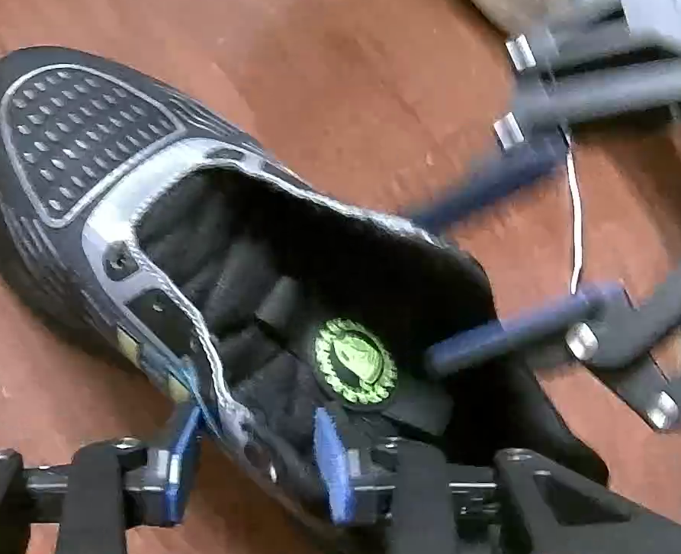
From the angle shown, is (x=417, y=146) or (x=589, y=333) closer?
(x=589, y=333)

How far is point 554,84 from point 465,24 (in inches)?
9.99

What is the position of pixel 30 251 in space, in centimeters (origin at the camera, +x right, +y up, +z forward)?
(-10.3, 0.9, 17.0)

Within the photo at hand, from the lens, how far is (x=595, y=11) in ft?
0.532

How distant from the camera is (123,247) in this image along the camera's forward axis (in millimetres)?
158

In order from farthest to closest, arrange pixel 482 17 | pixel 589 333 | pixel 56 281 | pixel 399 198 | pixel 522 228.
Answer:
pixel 482 17 > pixel 522 228 > pixel 399 198 > pixel 56 281 > pixel 589 333

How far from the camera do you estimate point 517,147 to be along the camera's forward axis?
162 mm

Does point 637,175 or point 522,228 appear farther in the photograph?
point 637,175

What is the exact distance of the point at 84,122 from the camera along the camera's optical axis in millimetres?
178

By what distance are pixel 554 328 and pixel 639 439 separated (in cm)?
26.1

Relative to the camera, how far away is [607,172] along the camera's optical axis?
16.13 inches

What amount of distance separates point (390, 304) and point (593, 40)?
0.356ft

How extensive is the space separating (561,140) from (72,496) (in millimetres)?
158

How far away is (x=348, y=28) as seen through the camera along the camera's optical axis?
0.327 meters

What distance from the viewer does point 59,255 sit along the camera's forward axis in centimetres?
16.4

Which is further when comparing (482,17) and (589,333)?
(482,17)

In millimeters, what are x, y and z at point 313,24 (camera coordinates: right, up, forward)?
(-13, 150, 315)

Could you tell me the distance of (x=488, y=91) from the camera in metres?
0.369

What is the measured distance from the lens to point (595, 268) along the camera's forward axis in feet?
1.197

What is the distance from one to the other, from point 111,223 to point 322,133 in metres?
0.154

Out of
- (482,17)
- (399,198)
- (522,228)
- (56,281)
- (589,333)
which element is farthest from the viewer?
(482,17)

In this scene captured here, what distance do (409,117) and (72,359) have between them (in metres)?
0.227

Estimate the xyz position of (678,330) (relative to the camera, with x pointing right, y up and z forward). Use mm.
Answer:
(86, -13, 125)
